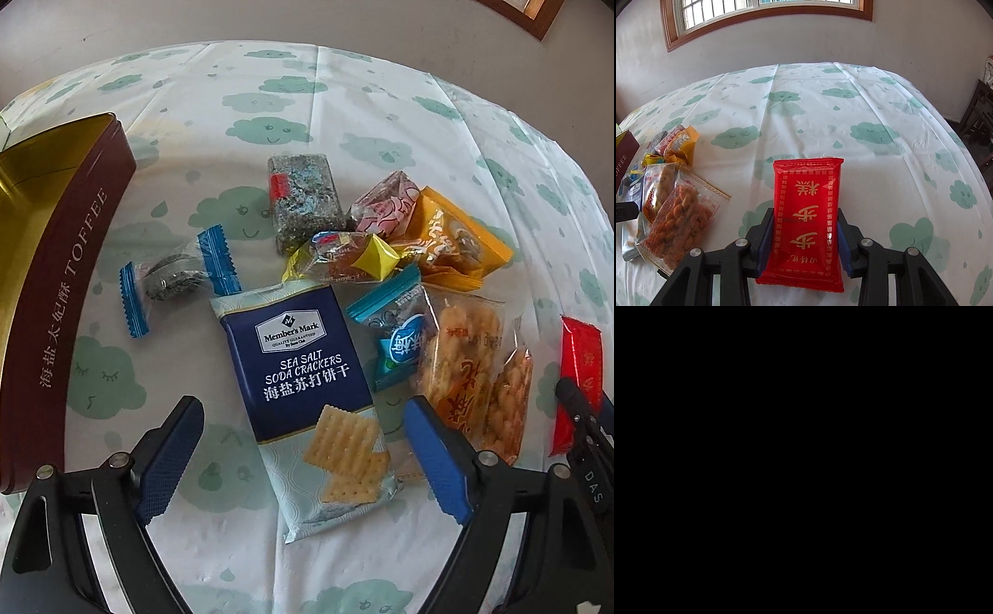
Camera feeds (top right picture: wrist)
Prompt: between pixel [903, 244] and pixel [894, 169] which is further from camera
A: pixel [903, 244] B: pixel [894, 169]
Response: B

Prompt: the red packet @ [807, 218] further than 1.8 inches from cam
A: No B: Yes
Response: B

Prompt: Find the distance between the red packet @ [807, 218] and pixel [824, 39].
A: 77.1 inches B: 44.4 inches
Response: B

